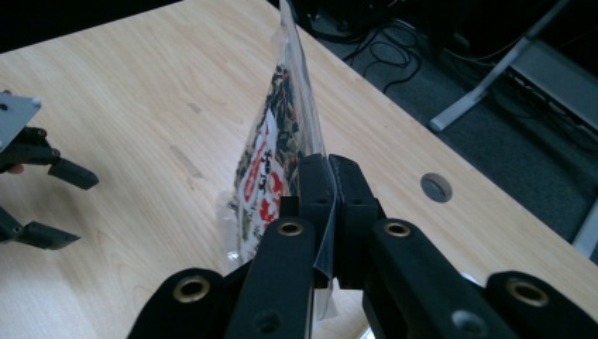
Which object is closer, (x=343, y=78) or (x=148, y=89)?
(x=148, y=89)

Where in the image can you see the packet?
[278,153]

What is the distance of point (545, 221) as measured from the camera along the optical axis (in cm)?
126.1

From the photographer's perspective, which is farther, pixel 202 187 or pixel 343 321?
pixel 202 187

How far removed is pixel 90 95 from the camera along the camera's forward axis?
0.42 m

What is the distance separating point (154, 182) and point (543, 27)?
1540mm

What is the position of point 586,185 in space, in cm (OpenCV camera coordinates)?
(133.2, 7.6, 141.1)

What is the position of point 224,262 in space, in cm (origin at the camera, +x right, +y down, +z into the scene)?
(-8.0, 10.2, 33.6)

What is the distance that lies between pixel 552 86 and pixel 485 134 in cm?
31.0

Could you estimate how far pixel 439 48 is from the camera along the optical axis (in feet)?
4.99

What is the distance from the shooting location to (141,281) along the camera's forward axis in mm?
311

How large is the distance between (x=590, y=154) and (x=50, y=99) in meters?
2.12

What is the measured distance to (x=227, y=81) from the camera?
477 millimetres

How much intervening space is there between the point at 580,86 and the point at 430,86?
57.4 cm

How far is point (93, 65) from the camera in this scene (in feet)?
1.46

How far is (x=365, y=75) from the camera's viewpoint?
1.51 m

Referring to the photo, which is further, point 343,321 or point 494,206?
point 494,206

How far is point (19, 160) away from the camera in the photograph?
26.7cm
